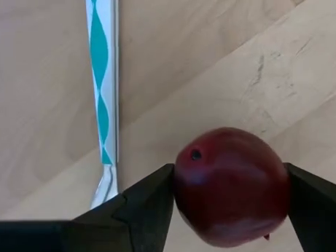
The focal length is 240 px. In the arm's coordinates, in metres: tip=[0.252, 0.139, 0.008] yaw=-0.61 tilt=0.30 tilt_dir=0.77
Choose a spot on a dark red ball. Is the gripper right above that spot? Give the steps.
Dark red ball: pixel (230, 186)
Going straight down, the gripper lands at: (226, 172)
Error right in the picture ≈ -0.003 m
Error up in the picture ≈ 0.001 m
Picture right, in the arm's axes = (cos(yaw), sin(yaw)) = (cos(-0.61), sin(-0.61)) = (0.820, -0.573)
Picture up, in the arm's axes = (-sin(yaw), cos(yaw)) = (0.573, 0.820)
Move = error right * picture right + error up * picture up = -0.003 * (0.820, -0.573) + 0.001 * (0.573, 0.820) = (-0.002, 0.003) m
New position = tip + move = (0.252, 0.139) + (-0.002, 0.003) = (0.250, 0.142) m
Distance to move = sqrt((-0.002)^2 + 0.003^2) = 0.004 m
Lined up (within 0.02 m)? 0.004 < 0.02, so yes
